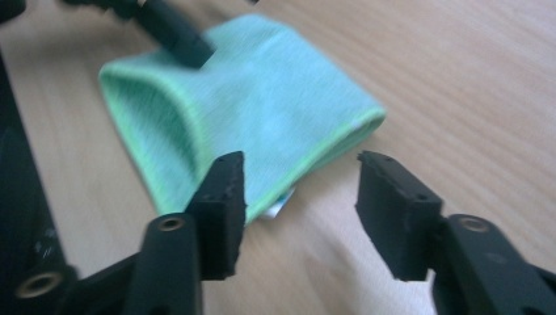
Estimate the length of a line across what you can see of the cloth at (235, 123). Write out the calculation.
Real span ≈ 13.7 cm
Endpoints: (132, 159), (353, 82)
Span in the image = √((353 − 132)² + (159 − 82)²) = 234 px
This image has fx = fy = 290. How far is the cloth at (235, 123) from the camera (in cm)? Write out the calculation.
Depth = focal length × real span / span in the image = 290 × 13.7 / 234 = 17.0 cm
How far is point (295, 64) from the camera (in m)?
0.173
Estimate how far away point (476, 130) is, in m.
0.163
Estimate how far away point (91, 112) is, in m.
0.213
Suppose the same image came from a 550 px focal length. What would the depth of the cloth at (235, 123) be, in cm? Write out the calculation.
Depth = focal length × real span / span in the image = 550 × 13.7 / 234 = 32.2 cm
